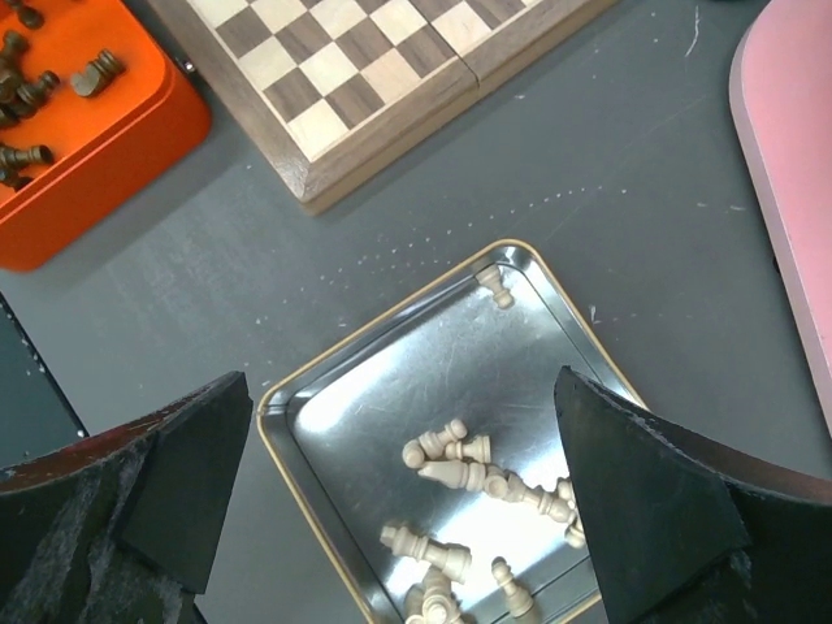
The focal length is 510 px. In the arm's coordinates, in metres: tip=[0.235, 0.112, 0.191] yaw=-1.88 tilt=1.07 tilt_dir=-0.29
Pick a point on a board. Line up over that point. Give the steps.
Board: at (336, 85)
Going straight down, the gripper lands at: (415, 403)
Offset right in the picture ≈ -0.054 m
Offset up in the picture ≈ 0.208 m
Picture right, in the arm's axes = (cos(yaw), sin(yaw)) = (cos(-1.88), sin(-1.88)) = (-0.304, -0.953)
Picture up, in the arm's axes = (-sin(yaw), cos(yaw)) = (0.953, -0.304)
Move = offset right * picture right + offset up * picture up = -0.054 * (-0.304, -0.953) + 0.208 * (0.953, -0.304) = (0.215, -0.012) m
Target = tip + move = (0.235, 0.112) + (0.215, -0.012) = (0.450, 0.100) m
Length of the move = sqrt(0.215^2 + (-0.012)^2) = 0.215 m
Lined up before moving (within 0.02 m)? 0.215 >= 0.02, so no
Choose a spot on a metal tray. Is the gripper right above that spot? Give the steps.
Metal tray: at (446, 356)
Going straight down, the gripper lands at: (415, 403)
Offset right in the picture ≈ 0.020 m
Offset up in the picture ≈ 0.029 m
Picture right, in the arm's axes = (cos(yaw), sin(yaw)) = (cos(-1.88), sin(-1.88)) = (-0.304, -0.953)
Picture up, in the arm's axes = (-sin(yaw), cos(yaw)) = (0.953, -0.304)
Move = offset right * picture right + offset up * picture up = 0.020 * (-0.304, -0.953) + 0.029 * (0.953, -0.304) = (0.022, -0.028) m
Target = tip + move = (0.235, 0.112) + (0.022, -0.028) = (0.257, 0.084) m
Length of the move = sqrt(0.022^2 + (-0.028)^2) = 0.036 m
Lined up (within 0.02 m)? 0.036 >= 0.02, so no
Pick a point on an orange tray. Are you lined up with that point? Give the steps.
Orange tray: at (113, 139)
Going straight down, the gripper lands at: (415, 403)
Offset right in the picture ≈ -0.186 m
Offset up in the picture ≈ 0.157 m
Picture right, in the arm's axes = (cos(yaw), sin(yaw)) = (cos(-1.88), sin(-1.88)) = (-0.304, -0.953)
Picture up, in the arm's axes = (-sin(yaw), cos(yaw)) = (0.953, -0.304)
Move = offset right * picture right + offset up * picture up = -0.186 * (-0.304, -0.953) + 0.157 * (0.953, -0.304) = (0.206, 0.130) m
Target = tip + move = (0.235, 0.112) + (0.206, 0.130) = (0.441, 0.242) m
Length of the move = sqrt(0.206^2 + 0.130^2) = 0.244 m
Lined up (within 0.02 m)? 0.244 >= 0.02, so no
